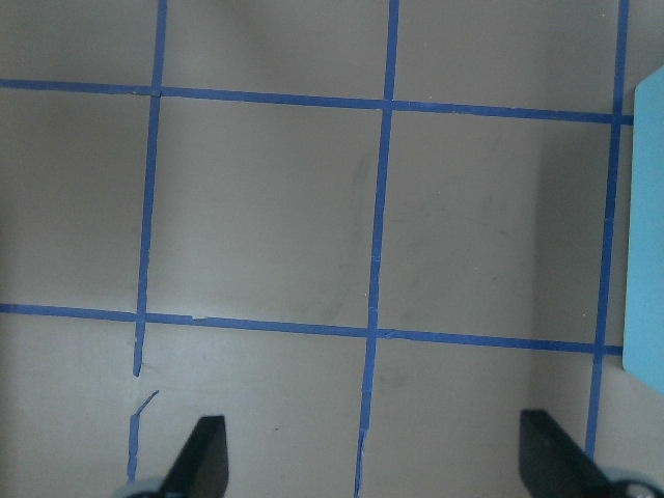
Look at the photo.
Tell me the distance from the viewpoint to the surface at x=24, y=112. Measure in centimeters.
About 50.9 cm.

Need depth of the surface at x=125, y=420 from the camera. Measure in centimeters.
About 51.7 cm.

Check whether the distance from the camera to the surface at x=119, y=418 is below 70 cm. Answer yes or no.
Yes.

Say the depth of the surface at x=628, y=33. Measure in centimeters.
About 49.3 cm.

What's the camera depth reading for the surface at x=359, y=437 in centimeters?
About 51.2 cm.

